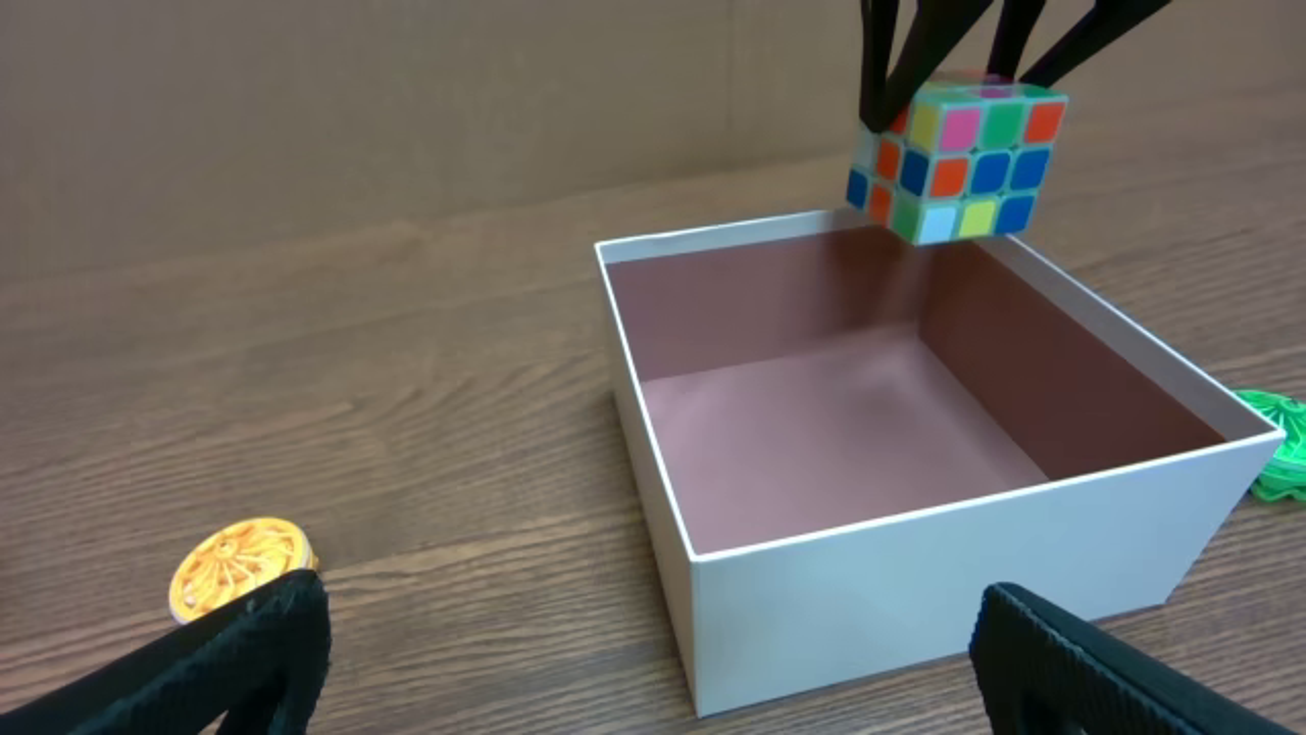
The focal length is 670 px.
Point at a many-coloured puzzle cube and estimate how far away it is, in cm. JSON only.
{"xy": [945, 180], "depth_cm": 25.4}
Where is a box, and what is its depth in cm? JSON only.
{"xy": [923, 431], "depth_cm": 33.5}
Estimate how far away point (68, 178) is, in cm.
48.4
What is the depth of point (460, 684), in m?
0.244
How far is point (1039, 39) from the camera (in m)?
0.594
